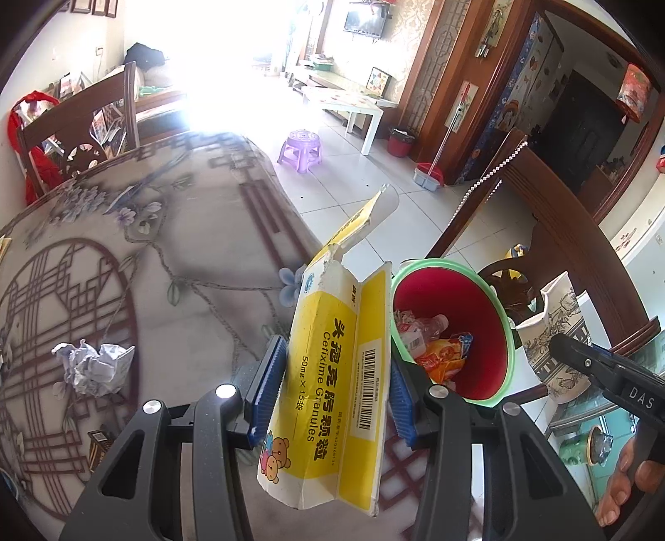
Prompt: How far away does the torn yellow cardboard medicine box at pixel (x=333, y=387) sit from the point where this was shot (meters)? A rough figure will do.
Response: 0.10 m

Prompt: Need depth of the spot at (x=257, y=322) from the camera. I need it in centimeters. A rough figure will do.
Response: 25 cm

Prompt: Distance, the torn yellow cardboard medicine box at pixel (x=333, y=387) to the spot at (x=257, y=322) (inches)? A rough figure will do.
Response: 7 in

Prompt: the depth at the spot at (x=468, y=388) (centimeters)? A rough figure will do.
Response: 38 cm

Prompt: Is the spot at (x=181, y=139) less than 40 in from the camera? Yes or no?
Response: yes

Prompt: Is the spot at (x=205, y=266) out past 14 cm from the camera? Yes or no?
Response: yes

